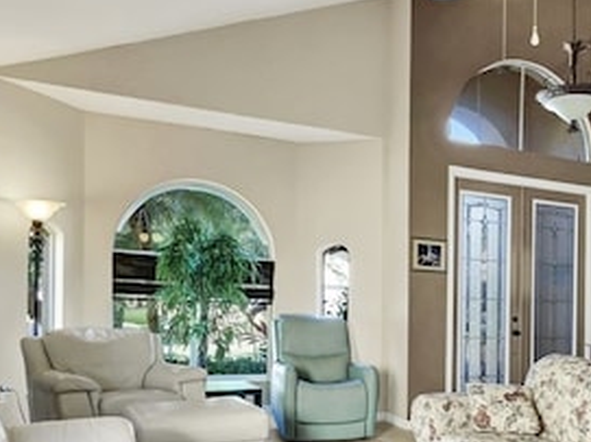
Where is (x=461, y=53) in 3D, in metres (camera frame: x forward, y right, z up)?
(5.69, 1.54, 1.48)

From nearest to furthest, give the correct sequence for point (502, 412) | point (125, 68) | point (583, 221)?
point (502, 412)
point (125, 68)
point (583, 221)

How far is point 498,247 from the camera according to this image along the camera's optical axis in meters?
5.57

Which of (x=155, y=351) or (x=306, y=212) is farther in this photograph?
(x=306, y=212)

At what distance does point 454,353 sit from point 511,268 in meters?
1.02

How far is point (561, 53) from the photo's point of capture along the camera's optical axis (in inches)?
241

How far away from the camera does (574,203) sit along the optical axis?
5.91 metres

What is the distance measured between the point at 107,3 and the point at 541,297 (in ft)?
14.3

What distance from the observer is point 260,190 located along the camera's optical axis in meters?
6.12

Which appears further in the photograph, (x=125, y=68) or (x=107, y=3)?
(x=125, y=68)

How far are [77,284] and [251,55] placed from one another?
2437 millimetres

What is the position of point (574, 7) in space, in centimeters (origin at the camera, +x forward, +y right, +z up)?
(622, 283, 210)

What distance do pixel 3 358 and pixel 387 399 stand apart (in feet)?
10.0

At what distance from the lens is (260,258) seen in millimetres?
6125

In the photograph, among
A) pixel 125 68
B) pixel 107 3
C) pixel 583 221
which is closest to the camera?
pixel 107 3

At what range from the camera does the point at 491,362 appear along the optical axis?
5.37 m

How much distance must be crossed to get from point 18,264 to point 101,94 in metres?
1.43

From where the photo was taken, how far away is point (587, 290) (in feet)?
19.2

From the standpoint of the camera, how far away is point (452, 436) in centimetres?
275

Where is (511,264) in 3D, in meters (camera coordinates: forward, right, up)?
(5.56, 2.06, -0.43)

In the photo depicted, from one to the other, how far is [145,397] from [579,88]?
342 cm

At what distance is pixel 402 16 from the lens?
560 centimetres
